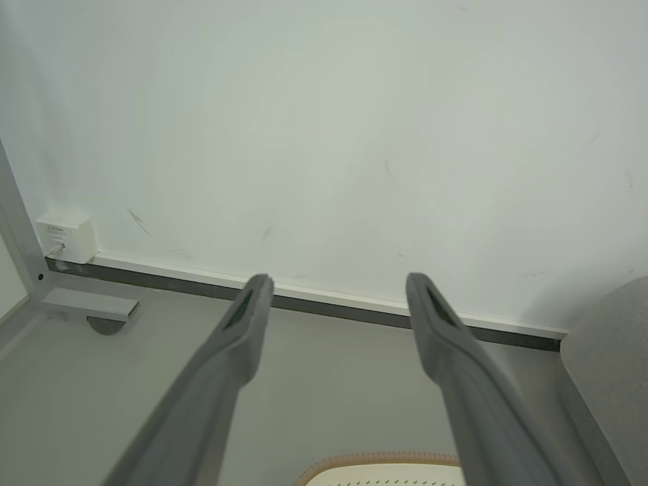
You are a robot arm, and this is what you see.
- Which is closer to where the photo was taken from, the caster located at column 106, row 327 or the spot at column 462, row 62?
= spot at column 462, row 62
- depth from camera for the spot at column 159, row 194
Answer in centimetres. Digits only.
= 60.6
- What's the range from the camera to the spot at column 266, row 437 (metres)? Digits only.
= 0.516
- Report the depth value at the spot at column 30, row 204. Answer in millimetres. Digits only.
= 631
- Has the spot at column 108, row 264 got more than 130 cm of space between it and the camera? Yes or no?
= No.
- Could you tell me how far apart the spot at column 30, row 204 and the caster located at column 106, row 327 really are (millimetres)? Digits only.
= 294
